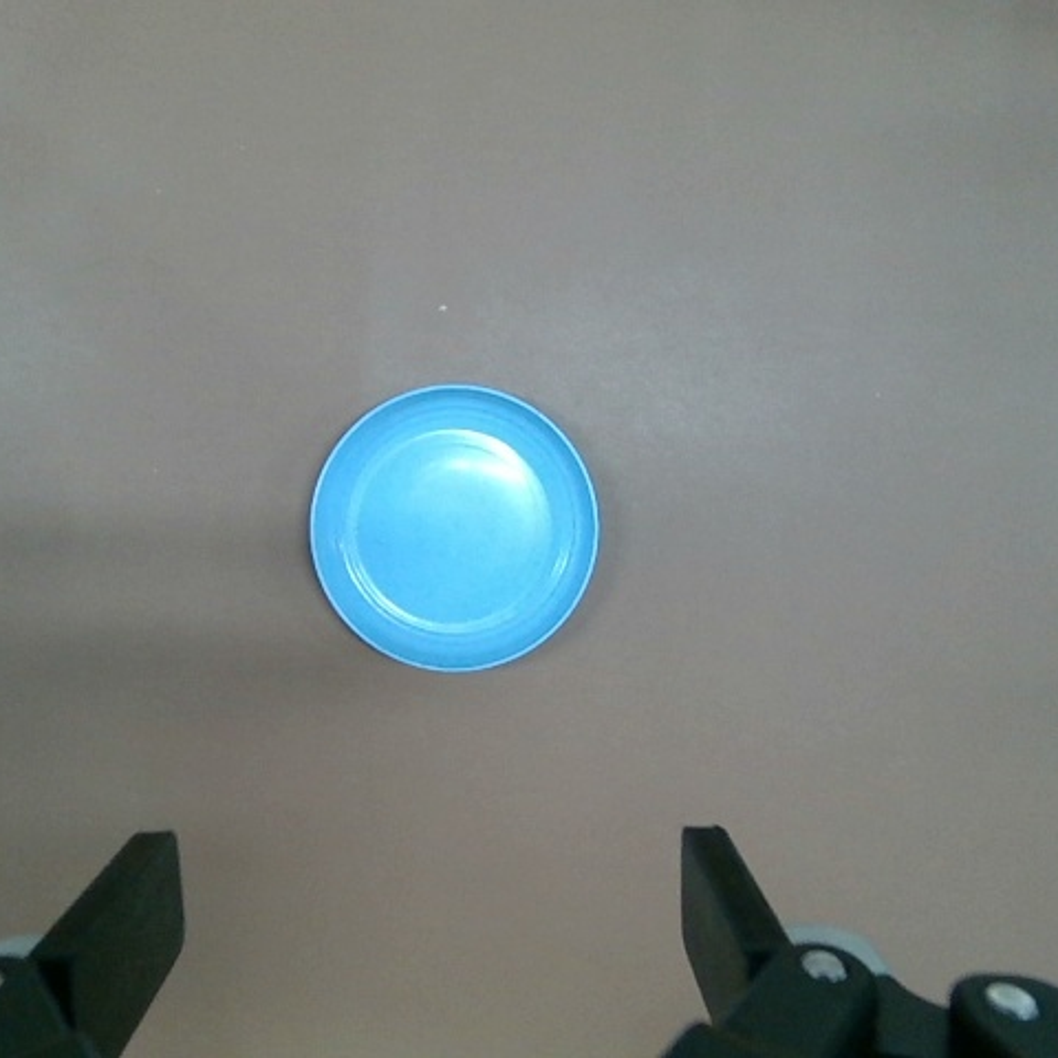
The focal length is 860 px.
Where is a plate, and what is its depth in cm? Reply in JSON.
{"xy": [455, 516], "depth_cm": 60.1}
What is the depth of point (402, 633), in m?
0.600
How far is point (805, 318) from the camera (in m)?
0.601
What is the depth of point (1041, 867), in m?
0.641
